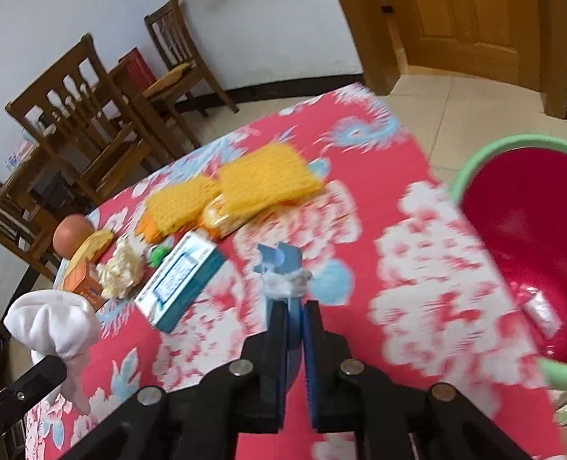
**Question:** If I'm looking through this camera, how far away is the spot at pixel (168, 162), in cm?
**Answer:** 130.2 cm.

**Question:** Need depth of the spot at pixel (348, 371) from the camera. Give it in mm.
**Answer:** 72 mm.

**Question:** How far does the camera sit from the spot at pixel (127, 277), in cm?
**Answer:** 26.8 cm.

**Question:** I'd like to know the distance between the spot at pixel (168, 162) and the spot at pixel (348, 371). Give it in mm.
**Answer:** 1396 mm.

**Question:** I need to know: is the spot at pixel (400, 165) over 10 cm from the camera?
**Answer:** Yes.

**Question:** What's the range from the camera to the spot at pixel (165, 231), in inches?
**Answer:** 11.2 in.

